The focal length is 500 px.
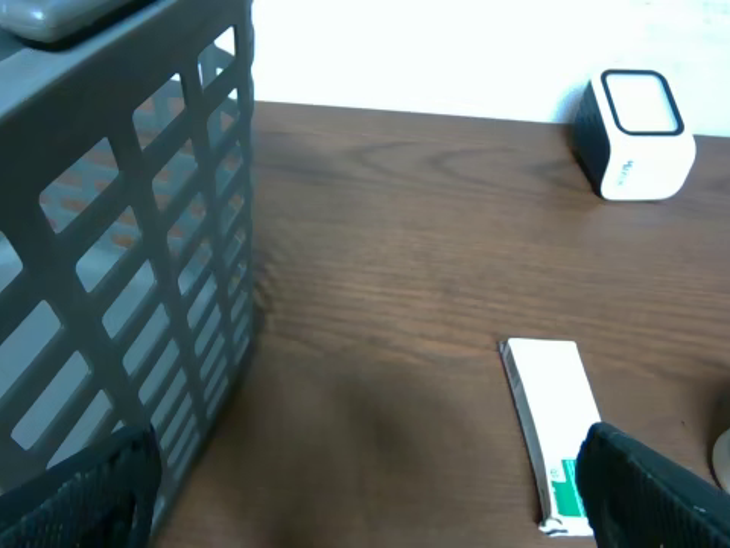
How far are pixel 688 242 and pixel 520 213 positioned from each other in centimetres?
15.9

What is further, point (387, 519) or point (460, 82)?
point (460, 82)

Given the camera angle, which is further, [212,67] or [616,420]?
[616,420]

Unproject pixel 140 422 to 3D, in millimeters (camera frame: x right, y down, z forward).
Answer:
(-84, 55, 183)

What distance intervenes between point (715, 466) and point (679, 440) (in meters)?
0.02

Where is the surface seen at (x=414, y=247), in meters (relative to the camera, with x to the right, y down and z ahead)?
(0.044, -0.023, 0.436)

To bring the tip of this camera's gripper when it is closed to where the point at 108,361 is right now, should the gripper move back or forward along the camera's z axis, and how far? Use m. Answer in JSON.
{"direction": "forward", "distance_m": 0.055}

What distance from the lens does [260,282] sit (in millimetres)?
398

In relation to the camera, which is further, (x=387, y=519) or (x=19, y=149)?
(x=387, y=519)

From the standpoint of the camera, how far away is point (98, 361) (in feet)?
0.47

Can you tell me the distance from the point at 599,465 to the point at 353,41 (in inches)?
21.04

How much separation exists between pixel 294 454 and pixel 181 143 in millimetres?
215

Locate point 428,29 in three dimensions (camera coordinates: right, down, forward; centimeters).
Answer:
(6.7, -25.8, 52.1)

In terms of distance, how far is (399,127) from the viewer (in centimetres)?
56.2

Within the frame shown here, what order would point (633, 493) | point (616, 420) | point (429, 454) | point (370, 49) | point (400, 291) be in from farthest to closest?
1. point (370, 49)
2. point (400, 291)
3. point (616, 420)
4. point (429, 454)
5. point (633, 493)

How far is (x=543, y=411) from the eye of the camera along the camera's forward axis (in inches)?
12.30

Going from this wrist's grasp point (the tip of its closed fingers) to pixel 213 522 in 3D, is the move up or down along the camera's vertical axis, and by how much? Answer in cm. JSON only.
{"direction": "down", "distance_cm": 10.6}

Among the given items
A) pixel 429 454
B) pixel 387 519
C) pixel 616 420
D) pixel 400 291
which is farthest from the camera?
pixel 400 291

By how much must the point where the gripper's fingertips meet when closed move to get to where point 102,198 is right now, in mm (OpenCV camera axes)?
(-65, -53, 28)

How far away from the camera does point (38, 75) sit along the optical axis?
93 millimetres

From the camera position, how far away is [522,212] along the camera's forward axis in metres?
0.48

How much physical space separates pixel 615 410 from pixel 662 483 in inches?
12.26

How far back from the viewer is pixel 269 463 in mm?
301

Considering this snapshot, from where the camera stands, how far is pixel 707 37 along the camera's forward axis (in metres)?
0.51

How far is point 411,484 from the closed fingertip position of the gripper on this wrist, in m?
0.23

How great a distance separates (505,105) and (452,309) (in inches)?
12.20

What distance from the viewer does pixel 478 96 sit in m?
0.57
